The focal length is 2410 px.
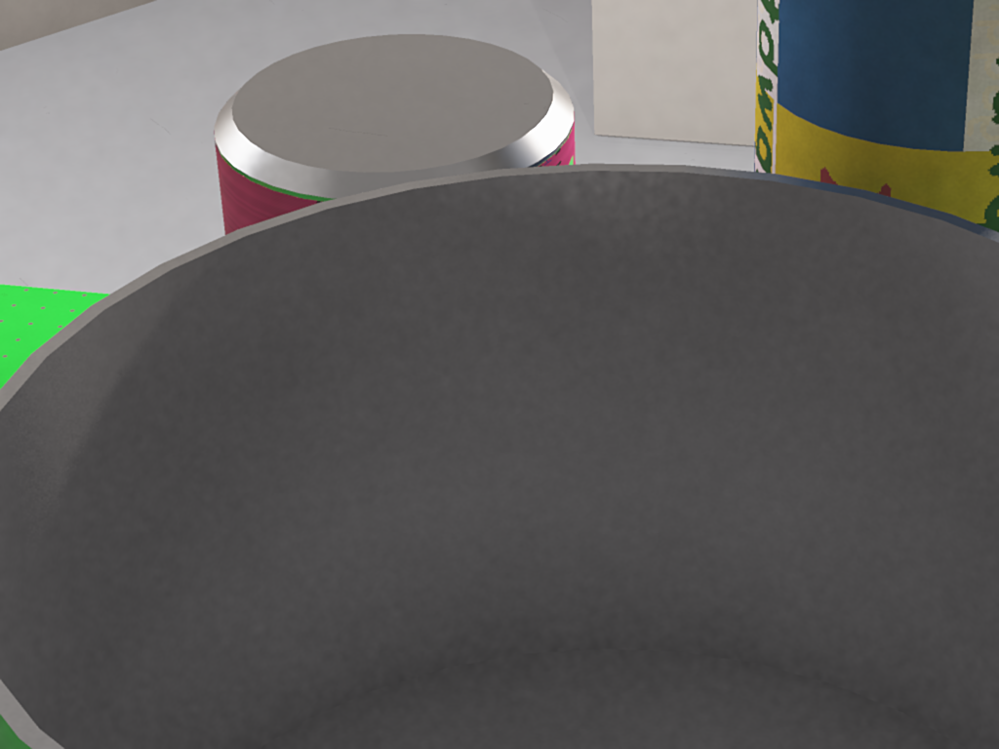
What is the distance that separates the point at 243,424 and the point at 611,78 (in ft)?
7.771

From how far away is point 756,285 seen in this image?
1.500ft

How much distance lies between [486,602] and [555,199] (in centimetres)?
9.2

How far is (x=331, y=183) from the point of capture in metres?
0.467

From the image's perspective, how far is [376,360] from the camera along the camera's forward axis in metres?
0.462

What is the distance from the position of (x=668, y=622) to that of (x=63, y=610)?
0.460ft

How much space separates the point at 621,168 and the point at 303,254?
0.062 metres

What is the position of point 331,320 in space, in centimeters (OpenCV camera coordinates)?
(-3.2, -1.0, 45.4)

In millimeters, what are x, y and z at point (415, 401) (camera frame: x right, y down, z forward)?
(-16, 5, 470)

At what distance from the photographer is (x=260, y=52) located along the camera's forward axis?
307.7 cm

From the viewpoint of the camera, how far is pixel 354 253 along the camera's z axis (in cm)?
44.9

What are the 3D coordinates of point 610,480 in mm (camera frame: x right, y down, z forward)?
(22, 21, 486)

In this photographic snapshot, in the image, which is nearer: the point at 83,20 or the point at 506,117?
the point at 506,117

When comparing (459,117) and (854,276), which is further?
(459,117)

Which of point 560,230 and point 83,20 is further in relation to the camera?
point 83,20

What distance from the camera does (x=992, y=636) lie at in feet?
1.504

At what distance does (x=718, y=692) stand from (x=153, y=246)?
7.221 ft

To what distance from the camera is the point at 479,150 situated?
472 mm

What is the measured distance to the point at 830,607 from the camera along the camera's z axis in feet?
1.593

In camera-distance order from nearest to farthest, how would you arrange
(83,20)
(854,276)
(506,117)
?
1. (854,276)
2. (506,117)
3. (83,20)

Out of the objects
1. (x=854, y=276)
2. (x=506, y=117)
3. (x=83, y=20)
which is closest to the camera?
(x=854, y=276)

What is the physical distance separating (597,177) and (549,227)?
1.4 centimetres

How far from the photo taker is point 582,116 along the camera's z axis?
2.880 metres
